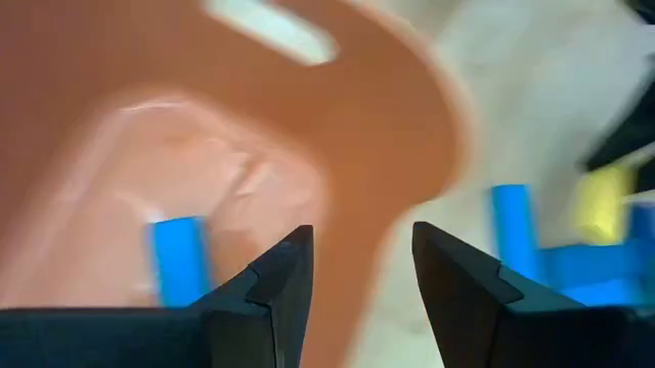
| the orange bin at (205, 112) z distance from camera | 8.2 inches. |
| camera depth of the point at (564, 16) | 13.3 inches. |
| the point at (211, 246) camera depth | 7.8 inches. |
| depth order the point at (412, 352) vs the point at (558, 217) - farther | The point at (558, 217). |
